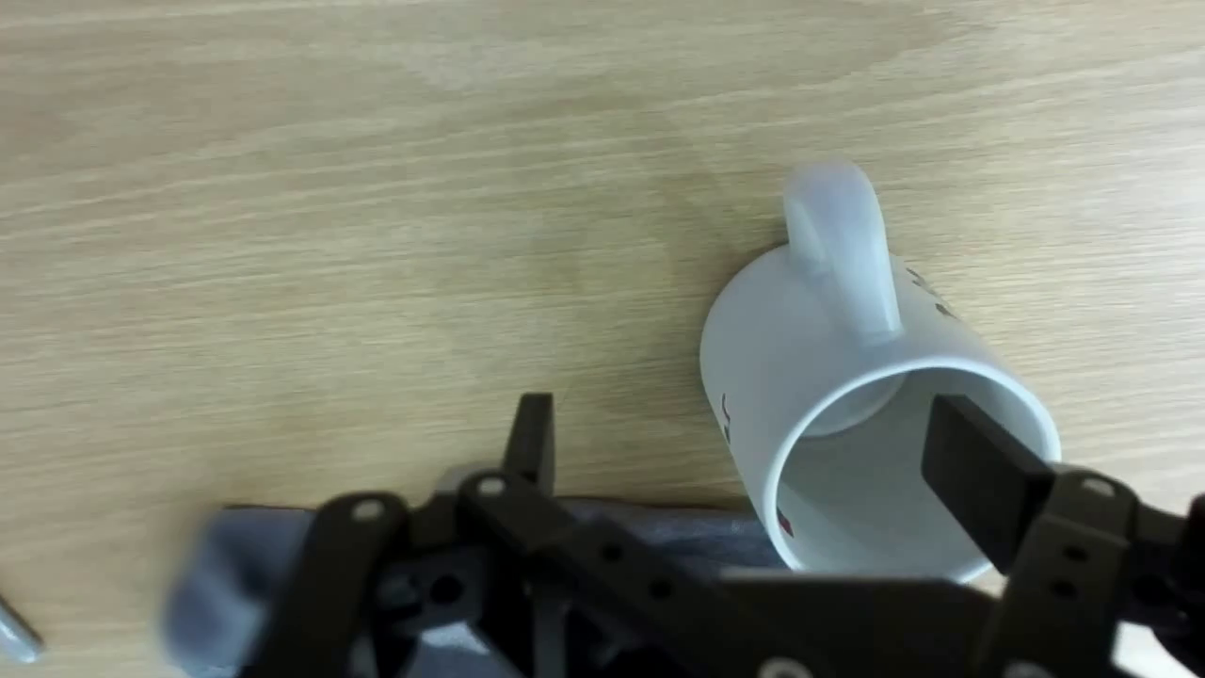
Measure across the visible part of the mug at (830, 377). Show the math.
Physical size: about 13.1 cm
Edges: (745, 267), (982, 572)
Apparent size = sqrt((982 - 745)^2 + (572 - 267)^2) = 386 px
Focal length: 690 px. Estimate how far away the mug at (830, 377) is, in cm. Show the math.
Distance = focal length * physical size / apparent size = 690 * 13.1 / 386 = 23.4 cm
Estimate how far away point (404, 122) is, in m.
0.258
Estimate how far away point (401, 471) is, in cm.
32.2
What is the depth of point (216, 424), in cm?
31.0
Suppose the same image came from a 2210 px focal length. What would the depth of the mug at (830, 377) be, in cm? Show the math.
Distance = focal length * physical size / apparent size = 2210 * 13.1 / 386 = 75.0 cm
